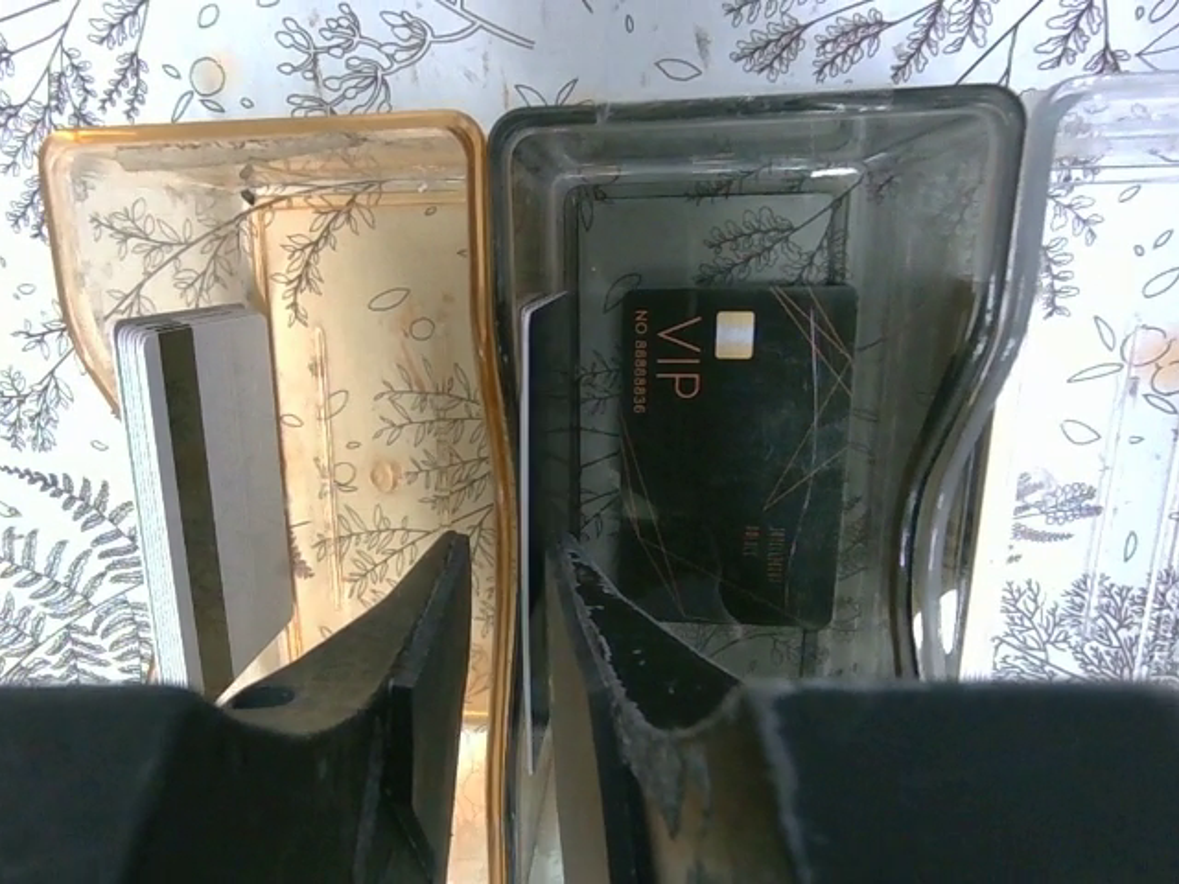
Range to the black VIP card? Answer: About 18.6cm.
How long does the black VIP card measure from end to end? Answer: About 8.3cm.
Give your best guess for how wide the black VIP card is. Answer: About 5.3cm.
